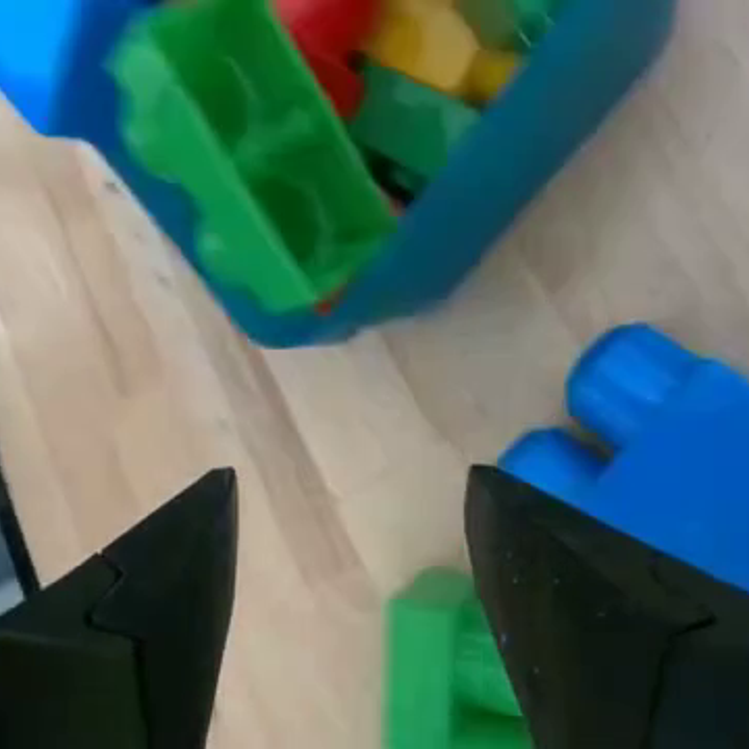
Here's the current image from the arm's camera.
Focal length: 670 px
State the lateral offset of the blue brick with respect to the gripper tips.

Right: 2.9 in

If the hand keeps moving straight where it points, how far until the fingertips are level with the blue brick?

0.9 in

